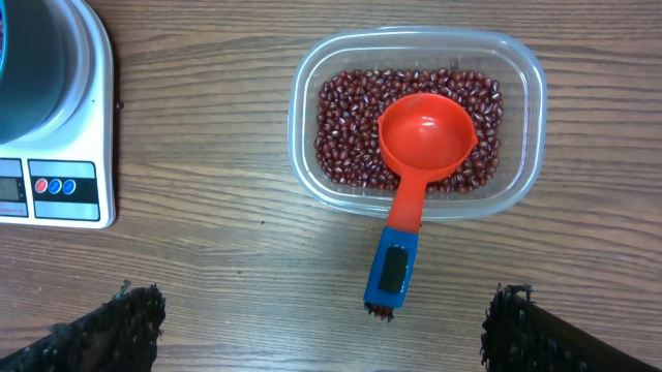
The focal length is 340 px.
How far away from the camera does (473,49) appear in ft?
0.70

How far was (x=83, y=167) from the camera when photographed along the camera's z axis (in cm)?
29.7

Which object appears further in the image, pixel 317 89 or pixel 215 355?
pixel 215 355

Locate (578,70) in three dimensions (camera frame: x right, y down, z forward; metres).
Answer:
(0.200, -0.091, 0.265)

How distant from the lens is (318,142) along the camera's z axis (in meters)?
0.25

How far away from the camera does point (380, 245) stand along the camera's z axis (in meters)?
0.20

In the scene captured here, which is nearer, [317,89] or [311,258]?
[317,89]

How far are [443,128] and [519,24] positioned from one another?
0.379 ft

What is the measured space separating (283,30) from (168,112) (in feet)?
0.42

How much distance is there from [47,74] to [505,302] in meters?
0.32

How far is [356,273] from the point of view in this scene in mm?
292

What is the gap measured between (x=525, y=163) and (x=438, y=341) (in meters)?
0.17

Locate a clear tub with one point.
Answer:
(415, 33)

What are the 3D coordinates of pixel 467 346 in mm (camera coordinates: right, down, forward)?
(118, 138, 283)

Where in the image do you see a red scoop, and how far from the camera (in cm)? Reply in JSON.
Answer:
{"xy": [424, 140], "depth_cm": 25.0}

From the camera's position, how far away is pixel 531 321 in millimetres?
77

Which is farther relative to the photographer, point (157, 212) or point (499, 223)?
point (157, 212)

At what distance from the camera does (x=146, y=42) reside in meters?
0.31

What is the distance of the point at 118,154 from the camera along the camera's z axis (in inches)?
12.42
